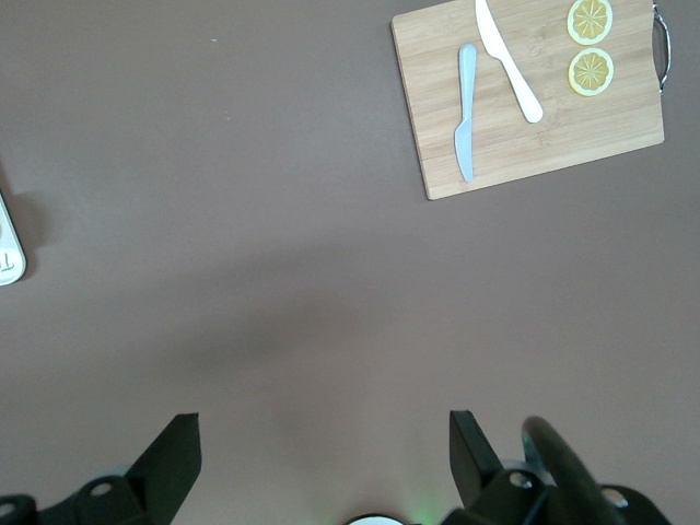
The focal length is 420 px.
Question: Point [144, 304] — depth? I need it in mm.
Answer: 614 mm.

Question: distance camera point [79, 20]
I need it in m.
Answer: 0.541 m.

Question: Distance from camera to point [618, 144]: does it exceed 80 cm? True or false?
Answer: False.

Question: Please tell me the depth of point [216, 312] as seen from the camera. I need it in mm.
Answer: 619 mm.

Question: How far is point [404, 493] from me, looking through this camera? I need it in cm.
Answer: 68.6 cm.

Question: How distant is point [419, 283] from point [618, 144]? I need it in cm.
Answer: 33.4 cm.

